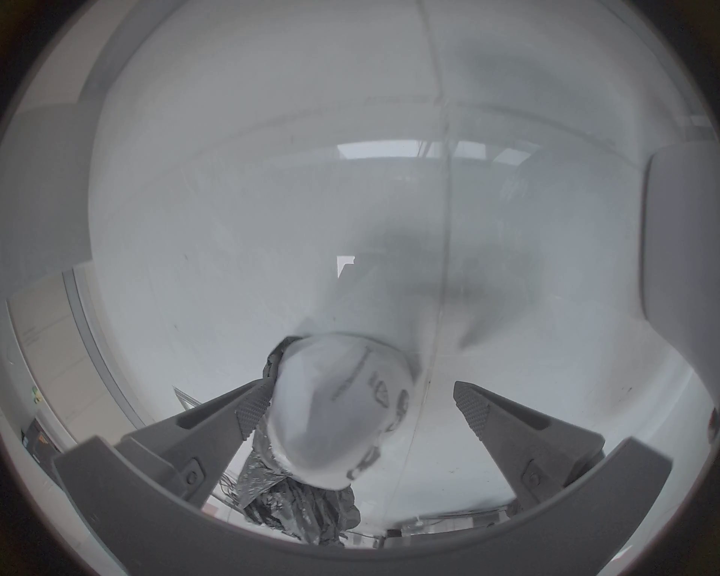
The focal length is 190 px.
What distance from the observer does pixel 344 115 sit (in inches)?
3.86

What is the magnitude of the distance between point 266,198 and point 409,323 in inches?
5.11

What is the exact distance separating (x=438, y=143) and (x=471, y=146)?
0.067 ft

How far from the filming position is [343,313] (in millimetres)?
127

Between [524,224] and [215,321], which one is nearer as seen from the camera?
[524,224]

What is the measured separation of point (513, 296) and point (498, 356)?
43mm

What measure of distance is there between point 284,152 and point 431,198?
0.10 m

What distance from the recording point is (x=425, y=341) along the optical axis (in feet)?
0.39

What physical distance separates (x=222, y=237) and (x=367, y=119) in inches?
5.44

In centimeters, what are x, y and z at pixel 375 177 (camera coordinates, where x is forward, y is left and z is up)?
(10.5, -1.0, 6.5)

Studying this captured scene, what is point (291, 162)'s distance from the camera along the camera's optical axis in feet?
0.37

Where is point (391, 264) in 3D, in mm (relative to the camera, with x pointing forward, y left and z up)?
(115, -19, 14)

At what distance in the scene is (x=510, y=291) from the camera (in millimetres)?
102

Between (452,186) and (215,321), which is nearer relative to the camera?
(452,186)

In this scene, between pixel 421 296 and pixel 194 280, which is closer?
pixel 421 296

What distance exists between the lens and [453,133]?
0.09m

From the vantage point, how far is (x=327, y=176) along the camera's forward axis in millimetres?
110

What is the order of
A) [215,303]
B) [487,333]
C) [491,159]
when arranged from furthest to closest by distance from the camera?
[215,303]
[487,333]
[491,159]

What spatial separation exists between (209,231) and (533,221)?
23.9 cm

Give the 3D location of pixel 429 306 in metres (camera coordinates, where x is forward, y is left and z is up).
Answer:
(0.115, -0.043, -0.011)

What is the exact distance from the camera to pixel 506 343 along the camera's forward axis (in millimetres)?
108

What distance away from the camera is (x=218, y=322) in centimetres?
15.8

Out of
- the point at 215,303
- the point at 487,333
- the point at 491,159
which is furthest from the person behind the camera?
the point at 215,303
